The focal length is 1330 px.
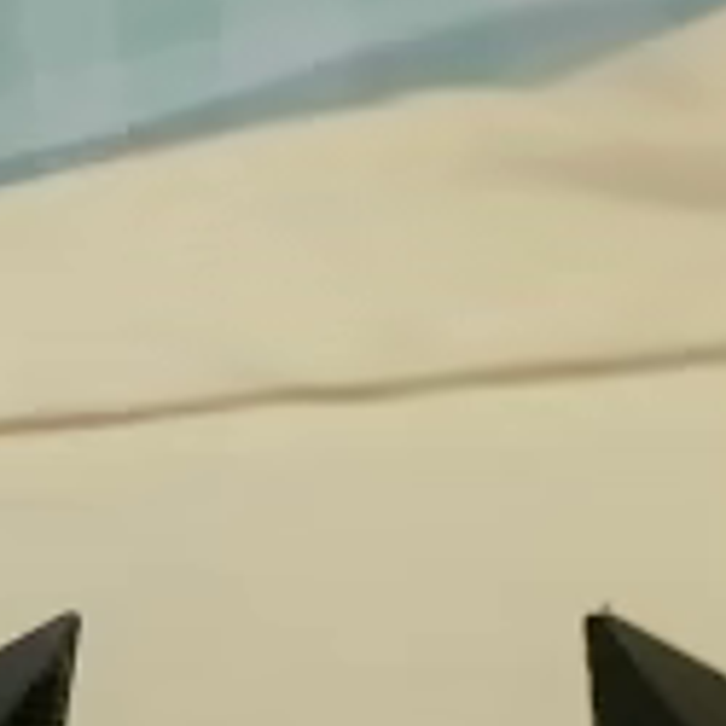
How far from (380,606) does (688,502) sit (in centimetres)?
8.7

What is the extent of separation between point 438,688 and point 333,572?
4.1cm

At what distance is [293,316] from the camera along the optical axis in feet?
1.14

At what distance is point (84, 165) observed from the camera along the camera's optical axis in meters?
0.39

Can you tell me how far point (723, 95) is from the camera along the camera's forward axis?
0.28 metres

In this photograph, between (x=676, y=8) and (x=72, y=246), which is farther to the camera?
(x=72, y=246)

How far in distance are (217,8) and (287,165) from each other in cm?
4.7

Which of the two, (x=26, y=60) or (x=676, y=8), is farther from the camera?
(x=26, y=60)

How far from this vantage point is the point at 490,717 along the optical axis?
1.058 feet

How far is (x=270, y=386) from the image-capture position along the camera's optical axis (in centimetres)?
35.5

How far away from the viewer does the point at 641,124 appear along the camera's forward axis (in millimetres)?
289

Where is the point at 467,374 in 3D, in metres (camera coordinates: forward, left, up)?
(0.319, -0.025, -0.003)

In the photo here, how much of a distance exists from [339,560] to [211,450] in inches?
1.97

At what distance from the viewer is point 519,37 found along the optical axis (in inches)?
11.97

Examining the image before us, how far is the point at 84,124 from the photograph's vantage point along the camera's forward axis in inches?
15.22

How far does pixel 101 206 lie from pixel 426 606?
0.15 metres

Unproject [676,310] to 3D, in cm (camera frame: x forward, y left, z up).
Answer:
(28.8, -6.7, 1.1)

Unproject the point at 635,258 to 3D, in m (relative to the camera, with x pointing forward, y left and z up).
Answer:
(0.293, -0.059, 0.023)

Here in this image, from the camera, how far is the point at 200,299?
0.37m

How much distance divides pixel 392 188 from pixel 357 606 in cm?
10.7
